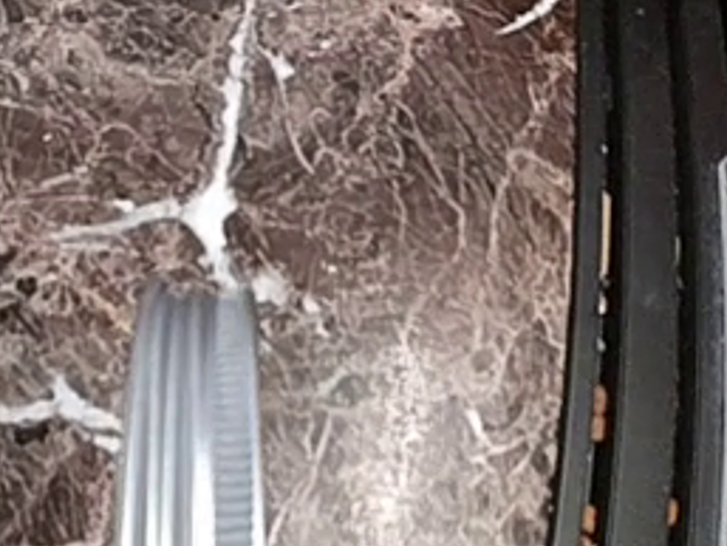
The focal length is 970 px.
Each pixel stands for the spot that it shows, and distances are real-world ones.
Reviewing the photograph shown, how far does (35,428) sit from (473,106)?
0.172 m

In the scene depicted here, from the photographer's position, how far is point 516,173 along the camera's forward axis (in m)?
0.307

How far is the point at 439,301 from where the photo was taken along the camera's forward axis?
280 mm

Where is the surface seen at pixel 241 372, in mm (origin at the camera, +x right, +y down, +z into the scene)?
(-11, 9, 91)

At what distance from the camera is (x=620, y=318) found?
0.981 ft

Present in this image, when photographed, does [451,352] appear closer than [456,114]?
Yes

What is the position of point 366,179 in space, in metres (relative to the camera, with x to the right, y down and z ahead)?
(0.001, -0.027, 0.288)

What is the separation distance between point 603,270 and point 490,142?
5.5 cm

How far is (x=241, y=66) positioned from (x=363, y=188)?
0.053 metres

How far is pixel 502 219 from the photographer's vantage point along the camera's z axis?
0.978 ft

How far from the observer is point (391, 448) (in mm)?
256

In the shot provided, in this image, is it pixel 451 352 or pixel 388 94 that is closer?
pixel 451 352

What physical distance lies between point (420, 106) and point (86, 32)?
0.350 ft

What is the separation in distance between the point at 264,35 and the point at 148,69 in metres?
0.040

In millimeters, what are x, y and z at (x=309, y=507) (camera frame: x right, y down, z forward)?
(-13, 59, 242)

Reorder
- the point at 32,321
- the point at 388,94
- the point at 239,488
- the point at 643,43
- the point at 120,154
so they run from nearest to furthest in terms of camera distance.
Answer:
the point at 239,488 → the point at 32,321 → the point at 120,154 → the point at 388,94 → the point at 643,43

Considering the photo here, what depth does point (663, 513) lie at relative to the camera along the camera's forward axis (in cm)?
27.5

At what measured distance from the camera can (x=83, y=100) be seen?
0.269 m

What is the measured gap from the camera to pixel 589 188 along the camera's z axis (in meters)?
0.315

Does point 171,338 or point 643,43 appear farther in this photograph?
point 643,43

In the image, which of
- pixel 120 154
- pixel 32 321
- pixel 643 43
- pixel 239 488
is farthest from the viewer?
pixel 643 43

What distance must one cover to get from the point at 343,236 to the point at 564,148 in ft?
0.291

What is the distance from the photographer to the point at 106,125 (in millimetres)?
268
